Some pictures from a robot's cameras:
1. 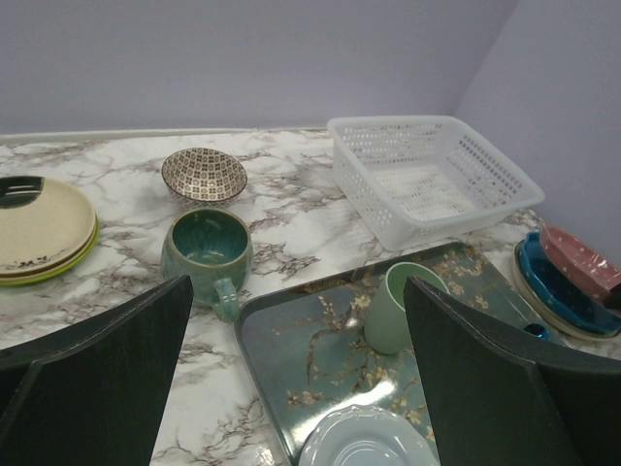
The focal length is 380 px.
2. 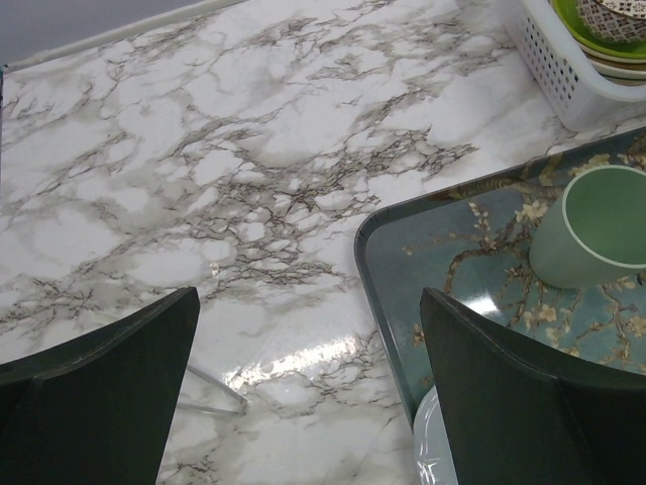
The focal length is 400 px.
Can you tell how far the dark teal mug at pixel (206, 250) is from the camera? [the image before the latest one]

49.7 centimeters.

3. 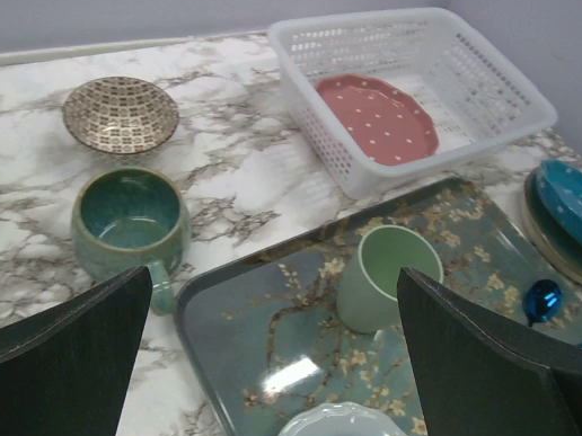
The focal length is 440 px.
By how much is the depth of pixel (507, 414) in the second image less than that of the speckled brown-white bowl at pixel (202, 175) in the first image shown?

50.3 centimeters.

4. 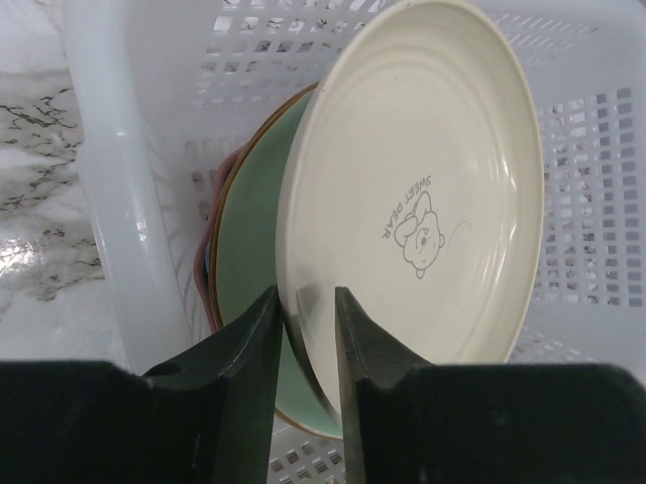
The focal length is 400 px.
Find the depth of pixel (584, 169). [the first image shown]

77.0 centimeters.

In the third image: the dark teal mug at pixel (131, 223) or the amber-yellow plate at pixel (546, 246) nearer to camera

The dark teal mug.

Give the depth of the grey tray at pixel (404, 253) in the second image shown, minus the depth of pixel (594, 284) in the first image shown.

-12.7 centimeters.

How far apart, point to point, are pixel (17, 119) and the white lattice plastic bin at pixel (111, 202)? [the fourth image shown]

11.6 centimeters.

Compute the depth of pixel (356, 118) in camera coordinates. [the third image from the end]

45.6 centimeters.

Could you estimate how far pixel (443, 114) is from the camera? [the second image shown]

44.6 centimeters.

